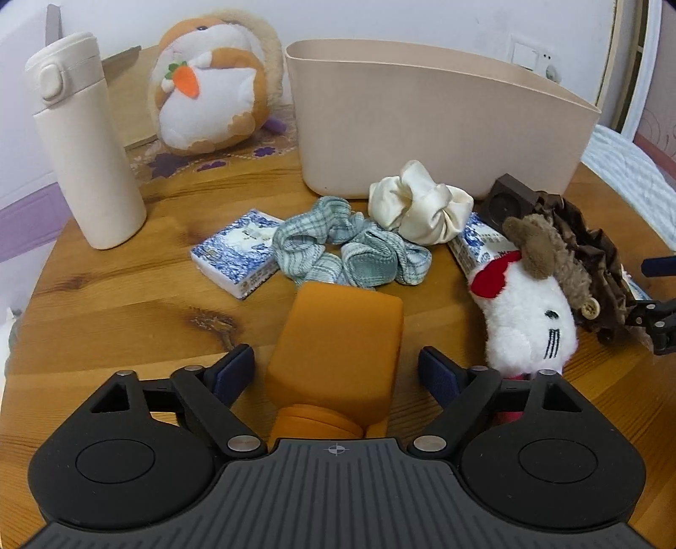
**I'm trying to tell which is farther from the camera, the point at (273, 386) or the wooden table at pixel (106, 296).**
wooden table at pixel (106, 296)

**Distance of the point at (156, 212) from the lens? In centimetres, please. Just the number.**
25.5

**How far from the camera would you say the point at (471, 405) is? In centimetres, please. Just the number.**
7.6

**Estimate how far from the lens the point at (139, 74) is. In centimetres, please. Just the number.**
30.5

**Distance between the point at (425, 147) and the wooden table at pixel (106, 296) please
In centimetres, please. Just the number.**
26.1

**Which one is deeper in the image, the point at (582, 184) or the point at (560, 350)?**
point at (582, 184)

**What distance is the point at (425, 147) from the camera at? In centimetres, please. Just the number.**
21.2

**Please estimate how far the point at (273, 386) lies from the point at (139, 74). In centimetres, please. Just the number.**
45.2

